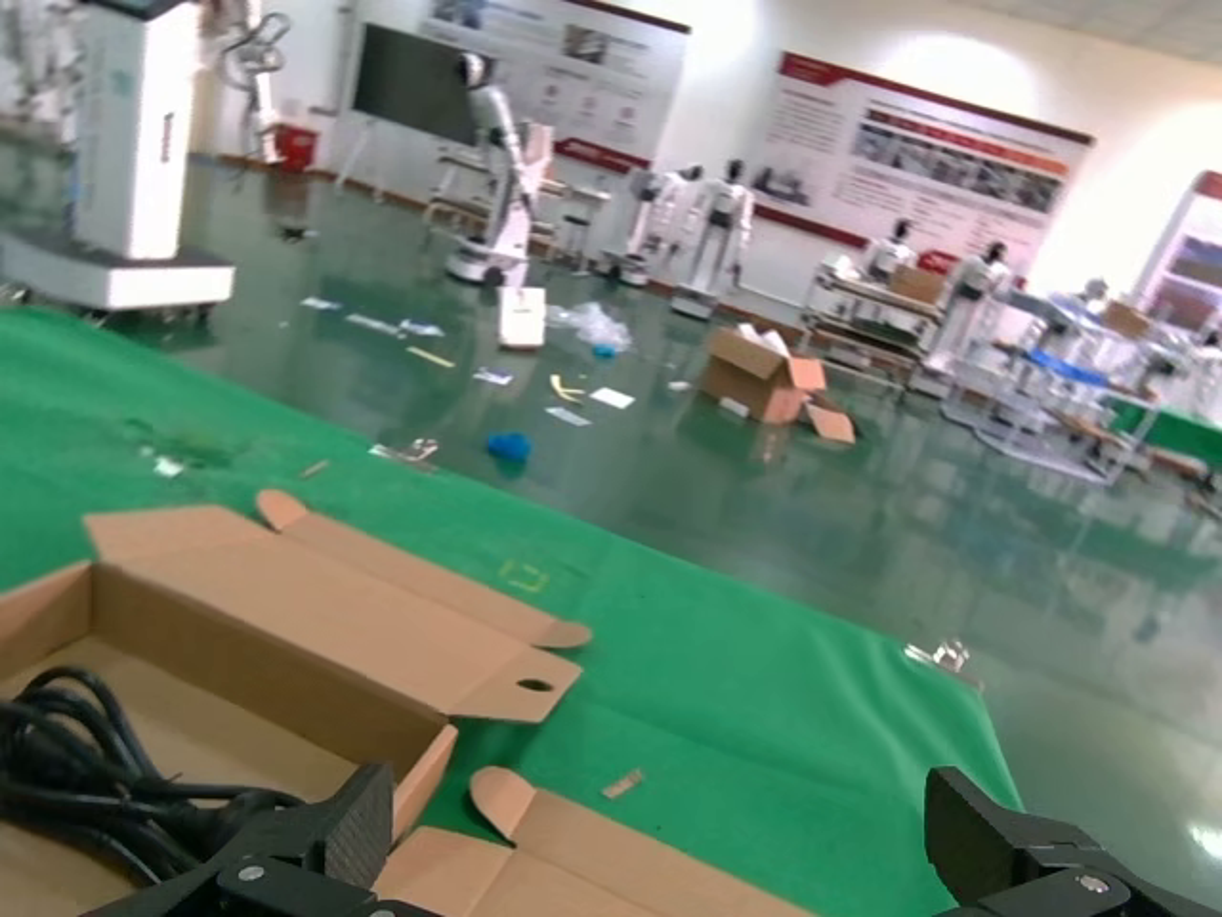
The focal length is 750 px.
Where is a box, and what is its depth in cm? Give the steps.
Location: (749, 373)
Edges: (710, 363), (805, 396)
Apparent size = sqrt((805 - 710)^2 + (396 - 363)^2) = 101 px
True size ≈ 58.7 cm
Depth = focal length * true size / apparent size = 750 * 58.7 / 101 = 435.9 cm
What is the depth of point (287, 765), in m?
0.41
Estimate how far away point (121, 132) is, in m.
2.58
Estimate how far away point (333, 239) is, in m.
5.47
